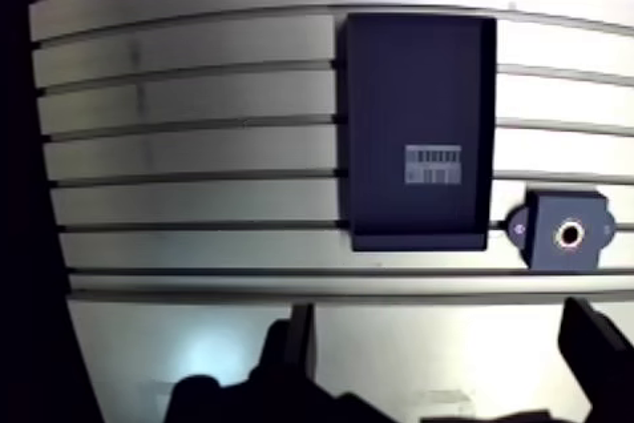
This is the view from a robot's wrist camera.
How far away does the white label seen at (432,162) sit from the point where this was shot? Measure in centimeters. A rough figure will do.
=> Maybe 45 cm.
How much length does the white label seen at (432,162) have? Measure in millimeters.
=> That's around 50 mm.
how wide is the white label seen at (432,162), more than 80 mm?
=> No.
